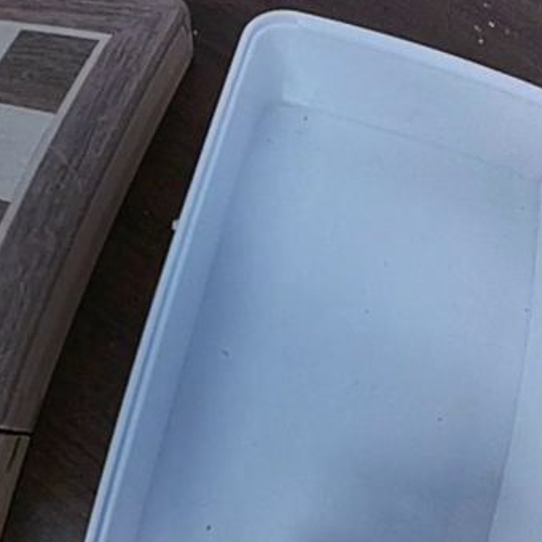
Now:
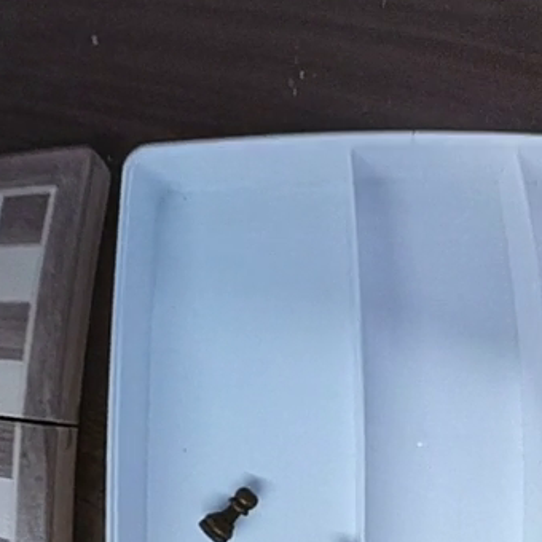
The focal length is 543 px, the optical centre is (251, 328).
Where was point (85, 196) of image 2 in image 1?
[154, 62]
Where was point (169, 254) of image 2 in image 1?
[262, 196]
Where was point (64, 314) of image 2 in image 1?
[62, 240]
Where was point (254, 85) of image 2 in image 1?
[428, 12]
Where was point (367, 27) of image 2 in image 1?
out of view
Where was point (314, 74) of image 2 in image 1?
[508, 31]
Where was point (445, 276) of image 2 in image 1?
out of view
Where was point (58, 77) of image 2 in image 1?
out of view
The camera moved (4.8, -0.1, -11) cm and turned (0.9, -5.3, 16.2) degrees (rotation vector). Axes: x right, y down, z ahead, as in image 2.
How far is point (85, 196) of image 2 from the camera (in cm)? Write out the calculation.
In image 1: (154, 62)
Lens distortion: too large to triangulate
Estimated depth ≈ 26.2 cm
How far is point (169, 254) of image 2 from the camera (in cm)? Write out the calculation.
In image 1: (262, 196)
Lens distortion: small
Corrected for the turn = (262, 196) rotated by (-0.9, 5.3, -16.2) degrees = (276, 200)
Disparity in x = 276 − 169 = 107 px
Pixels from centre = 276 − 251 = 25 px
Depth = (focal length × move right − pixels from centre × move ahead) / disparity = (543 × 4.8 − 25 × (-11)) / 107 = (2606.4 − (-275)) / 107 = 2881.4 / 107 = 26.9 cm
